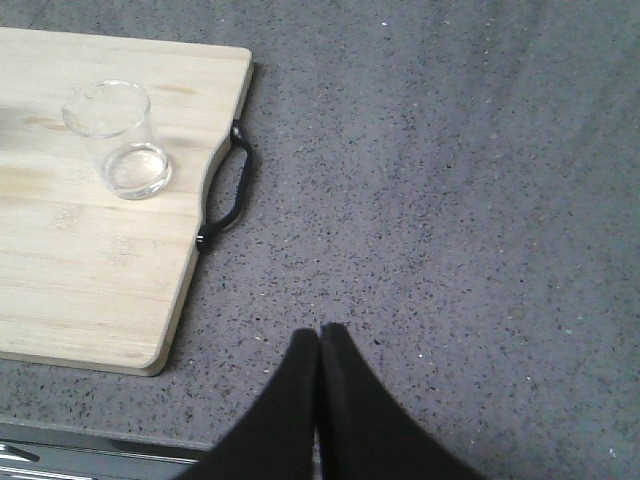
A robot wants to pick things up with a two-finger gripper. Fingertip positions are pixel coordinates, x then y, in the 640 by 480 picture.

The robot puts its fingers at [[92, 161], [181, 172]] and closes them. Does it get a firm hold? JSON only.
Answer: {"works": false, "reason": "finger_hits_object"}

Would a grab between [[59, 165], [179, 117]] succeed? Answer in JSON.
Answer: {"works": true}

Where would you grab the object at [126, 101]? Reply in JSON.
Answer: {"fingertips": [[66, 164], [177, 123]]}

